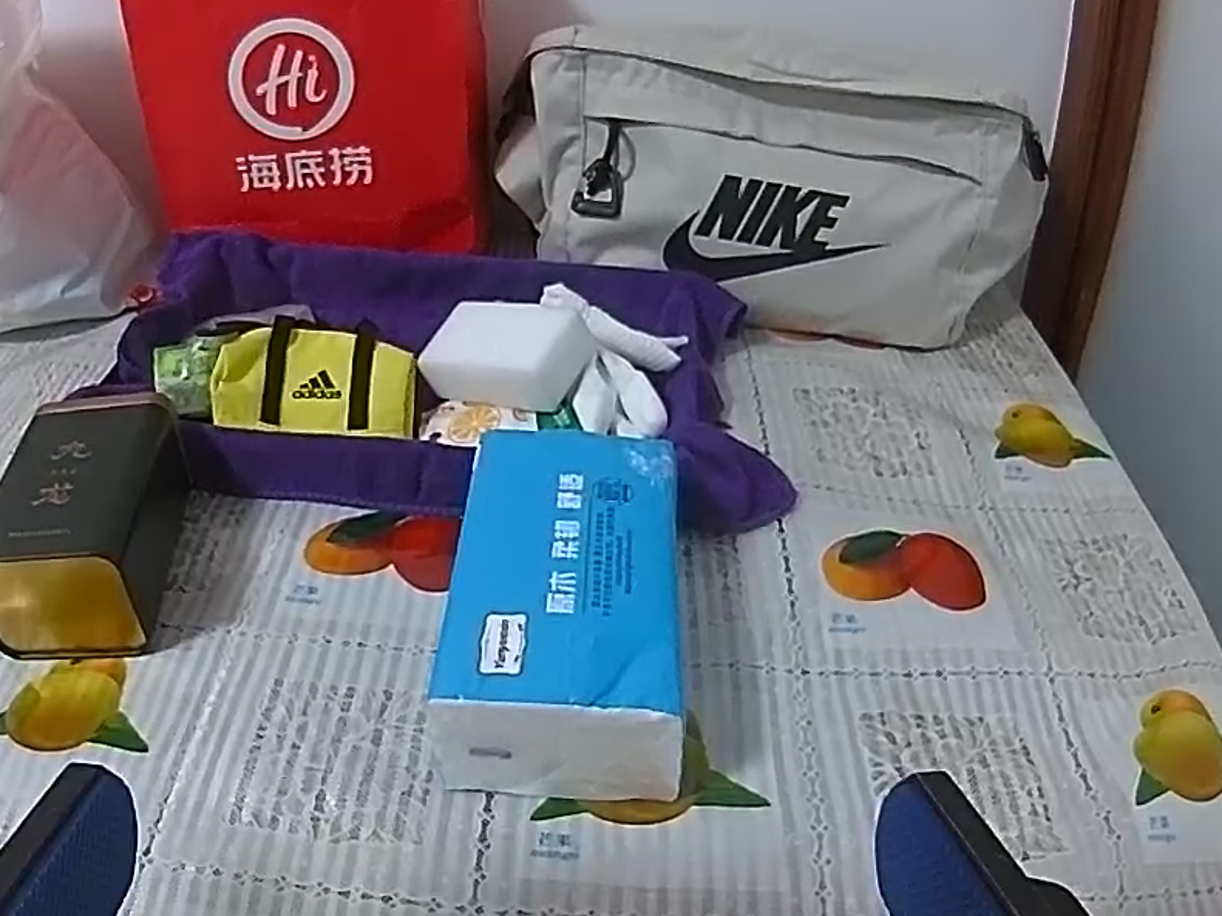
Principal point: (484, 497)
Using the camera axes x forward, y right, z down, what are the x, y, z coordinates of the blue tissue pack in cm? (31.6, 1.8, 5.6)
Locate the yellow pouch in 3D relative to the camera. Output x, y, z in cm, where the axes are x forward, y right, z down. (49.4, -12.3, -7.1)
